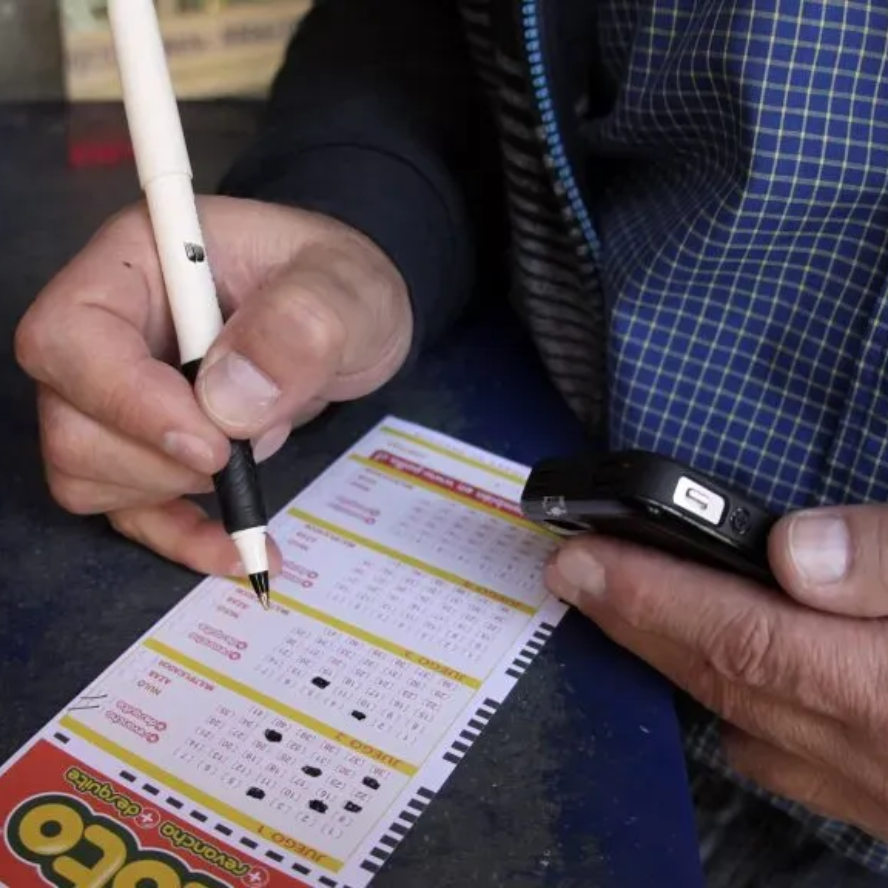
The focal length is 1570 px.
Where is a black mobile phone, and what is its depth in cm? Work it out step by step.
Pixel: (651, 507)
Opposite edges: (528, 480), (765, 535)
Size in pixels = √((765 − 528)² + (535 − 480)²) = 243 px
Actual size ≈ 5.4 cm
Depth = focal length × actual size ÷ size in pixels = 1570 × 5.4 ÷ 243 = 34.9 cm
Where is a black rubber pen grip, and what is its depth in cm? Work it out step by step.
Pixel: (236, 480)
Opposite edges: (195, 361), (252, 526)
Size in pixels = √((252 − 195)² + (526 − 361)²) = 175 px
Actual size ≈ 4.1 cm
Depth = focal length × actual size ÷ size in pixels = 1570 × 4.1 ÷ 175 = 36.8 cm
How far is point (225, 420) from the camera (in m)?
0.358
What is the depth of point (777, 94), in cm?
37.1
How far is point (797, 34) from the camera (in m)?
0.367
